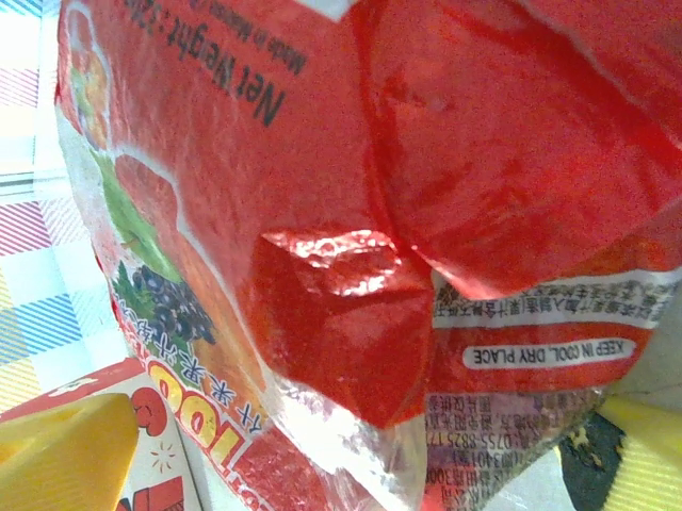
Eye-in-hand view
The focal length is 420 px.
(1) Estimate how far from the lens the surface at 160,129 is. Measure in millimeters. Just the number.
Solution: 64
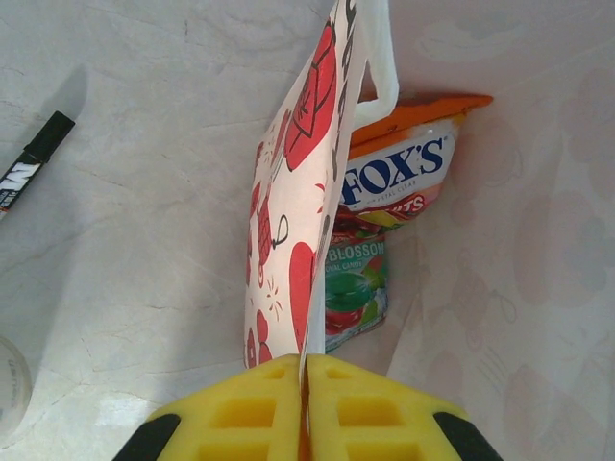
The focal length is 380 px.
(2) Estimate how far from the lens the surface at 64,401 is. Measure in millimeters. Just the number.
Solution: 286
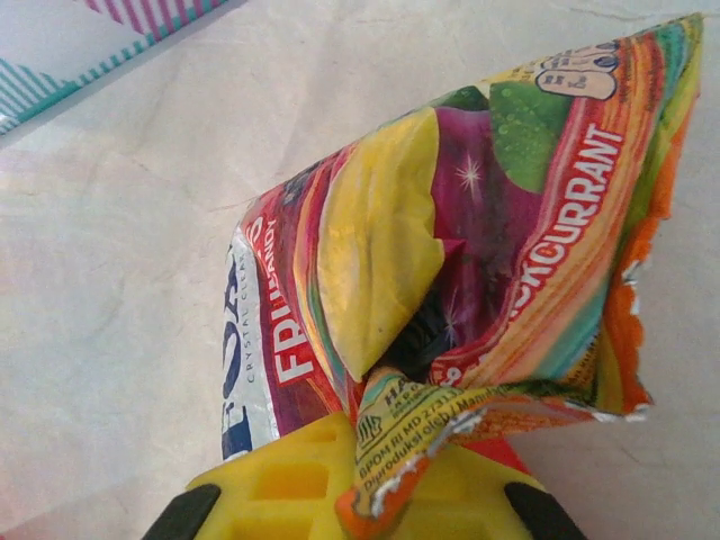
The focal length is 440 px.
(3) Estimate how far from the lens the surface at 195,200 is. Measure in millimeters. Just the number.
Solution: 223
